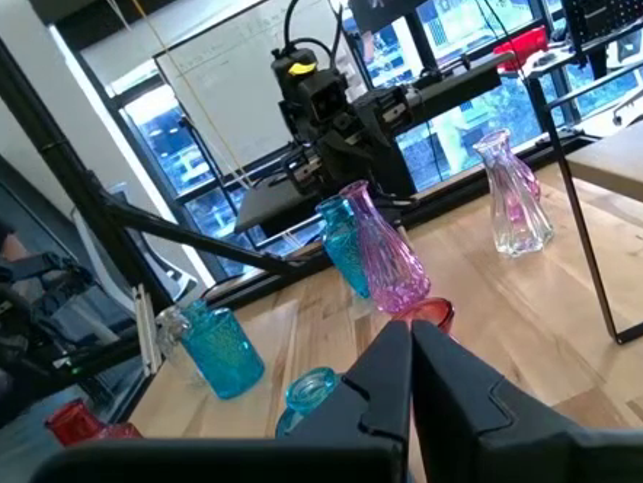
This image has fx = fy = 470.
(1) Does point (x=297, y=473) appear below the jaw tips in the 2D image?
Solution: yes
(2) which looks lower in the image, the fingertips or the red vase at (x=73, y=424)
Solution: the red vase at (x=73, y=424)
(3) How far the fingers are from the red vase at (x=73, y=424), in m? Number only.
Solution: 0.336
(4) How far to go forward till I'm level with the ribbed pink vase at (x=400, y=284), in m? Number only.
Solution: 0.394
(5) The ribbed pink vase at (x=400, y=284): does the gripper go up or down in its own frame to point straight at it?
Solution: down
